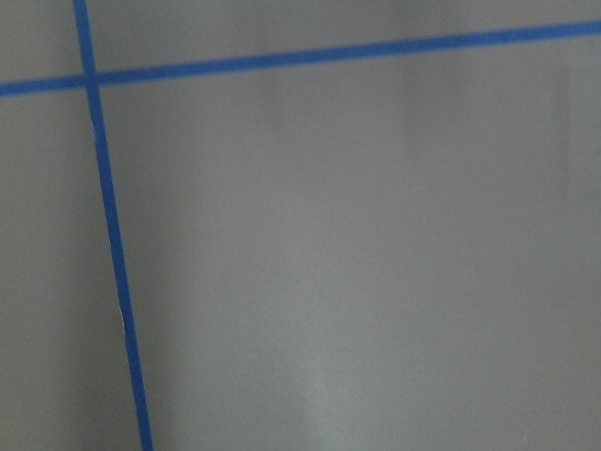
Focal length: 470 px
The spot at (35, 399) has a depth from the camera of 412 millimetres.
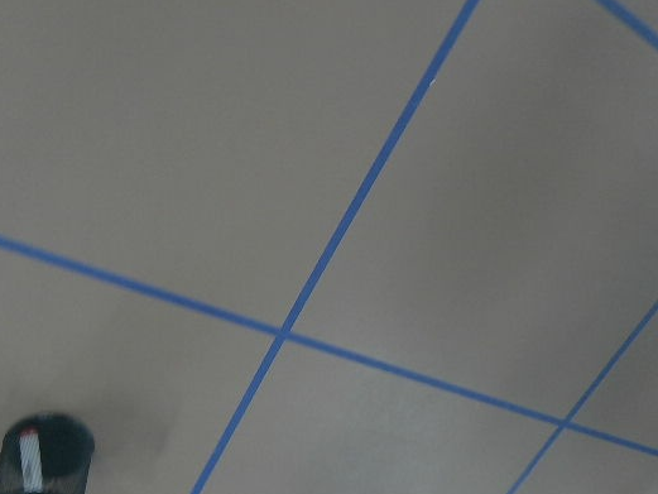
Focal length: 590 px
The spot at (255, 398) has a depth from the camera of 615 millimetres.
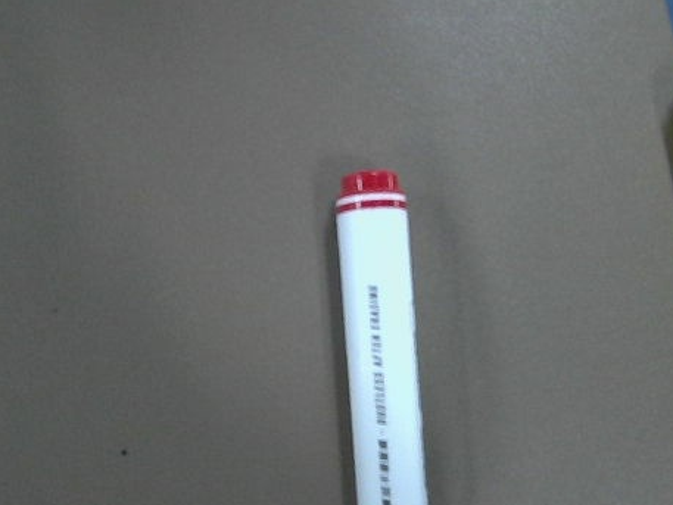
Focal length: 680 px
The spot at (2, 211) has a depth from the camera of 159 millimetres.
